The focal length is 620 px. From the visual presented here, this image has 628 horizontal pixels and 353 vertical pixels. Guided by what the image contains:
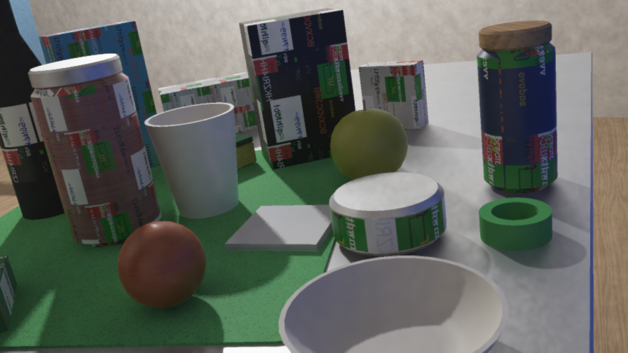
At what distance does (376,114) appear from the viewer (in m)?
0.560

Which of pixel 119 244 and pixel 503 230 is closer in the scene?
pixel 503 230

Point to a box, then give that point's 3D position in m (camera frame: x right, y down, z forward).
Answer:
(298, 82), at (-0.016, -0.097, 0.642)

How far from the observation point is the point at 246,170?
2.211 ft

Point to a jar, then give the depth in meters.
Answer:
(518, 106), 0.483 meters

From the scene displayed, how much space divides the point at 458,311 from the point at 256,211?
23.7 centimetres

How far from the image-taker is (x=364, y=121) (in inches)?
21.78

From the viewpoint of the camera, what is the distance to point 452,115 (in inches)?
30.46

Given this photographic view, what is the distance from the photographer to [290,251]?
0.466 metres

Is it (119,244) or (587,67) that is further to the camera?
(587,67)

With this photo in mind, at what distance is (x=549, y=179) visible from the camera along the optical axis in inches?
19.92

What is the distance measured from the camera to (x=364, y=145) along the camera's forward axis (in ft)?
1.791

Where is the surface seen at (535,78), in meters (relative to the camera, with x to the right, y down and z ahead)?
(0.170, -0.075, 0.475)

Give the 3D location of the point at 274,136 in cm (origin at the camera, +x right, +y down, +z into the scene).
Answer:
(-4.2, -4.2, 65.2)

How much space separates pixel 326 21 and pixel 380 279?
0.340m

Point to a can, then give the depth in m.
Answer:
[388,213], 0.422 m

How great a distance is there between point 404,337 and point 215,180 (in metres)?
0.263

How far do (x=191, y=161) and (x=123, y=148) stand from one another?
0.190 feet

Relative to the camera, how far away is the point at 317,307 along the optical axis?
354 millimetres

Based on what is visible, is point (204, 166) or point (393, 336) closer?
point (393, 336)
